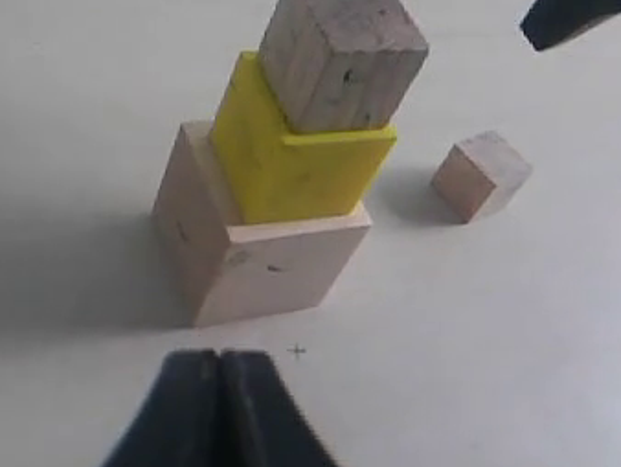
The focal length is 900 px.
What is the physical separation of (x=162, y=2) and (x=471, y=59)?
9.65 inches

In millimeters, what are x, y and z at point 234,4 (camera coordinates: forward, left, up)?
(667, 57, 172)

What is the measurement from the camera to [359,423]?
0.479 metres

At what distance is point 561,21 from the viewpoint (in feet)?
1.456

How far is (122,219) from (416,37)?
21.0 cm

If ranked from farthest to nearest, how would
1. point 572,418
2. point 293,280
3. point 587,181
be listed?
point 587,181, point 572,418, point 293,280

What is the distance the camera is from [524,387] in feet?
1.743

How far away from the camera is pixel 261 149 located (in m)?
0.408

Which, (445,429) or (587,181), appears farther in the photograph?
(587,181)

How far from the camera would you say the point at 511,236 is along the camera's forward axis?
23.83 inches

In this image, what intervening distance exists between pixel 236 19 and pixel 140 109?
0.131 m

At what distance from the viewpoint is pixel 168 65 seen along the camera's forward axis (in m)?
0.602

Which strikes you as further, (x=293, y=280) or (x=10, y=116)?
(x=10, y=116)

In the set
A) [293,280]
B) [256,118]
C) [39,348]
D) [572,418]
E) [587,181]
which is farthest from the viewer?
[587,181]

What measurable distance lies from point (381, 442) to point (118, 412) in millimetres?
136

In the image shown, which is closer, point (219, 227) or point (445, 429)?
point (219, 227)

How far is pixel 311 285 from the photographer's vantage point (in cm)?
49.1

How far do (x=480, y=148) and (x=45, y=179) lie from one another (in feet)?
0.902

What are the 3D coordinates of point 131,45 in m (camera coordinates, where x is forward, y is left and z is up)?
(0.602, 0.122, 0.128)

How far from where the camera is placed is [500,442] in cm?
50.3

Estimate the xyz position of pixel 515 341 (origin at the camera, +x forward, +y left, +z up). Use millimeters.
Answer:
(550, -118, -62)

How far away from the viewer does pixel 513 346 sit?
1.794 feet

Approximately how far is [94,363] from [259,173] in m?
0.130
